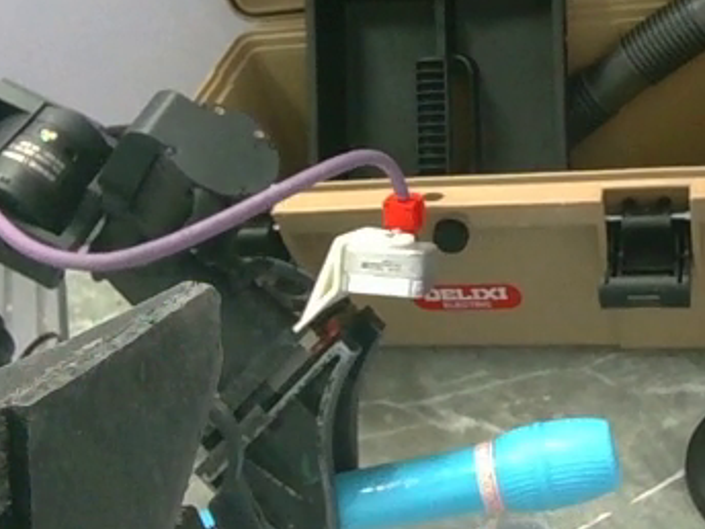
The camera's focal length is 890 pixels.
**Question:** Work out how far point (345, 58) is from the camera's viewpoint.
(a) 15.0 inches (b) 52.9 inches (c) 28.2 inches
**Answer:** c

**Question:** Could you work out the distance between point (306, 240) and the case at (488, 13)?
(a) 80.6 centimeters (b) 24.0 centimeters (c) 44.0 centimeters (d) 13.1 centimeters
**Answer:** b

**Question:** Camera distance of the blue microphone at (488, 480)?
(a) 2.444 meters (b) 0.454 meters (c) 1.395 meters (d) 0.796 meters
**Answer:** b

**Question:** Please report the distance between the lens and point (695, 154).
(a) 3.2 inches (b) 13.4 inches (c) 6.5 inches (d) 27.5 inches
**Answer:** d

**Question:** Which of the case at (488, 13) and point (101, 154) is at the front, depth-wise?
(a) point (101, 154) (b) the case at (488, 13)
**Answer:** a

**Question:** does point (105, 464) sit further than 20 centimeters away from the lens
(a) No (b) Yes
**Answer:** a

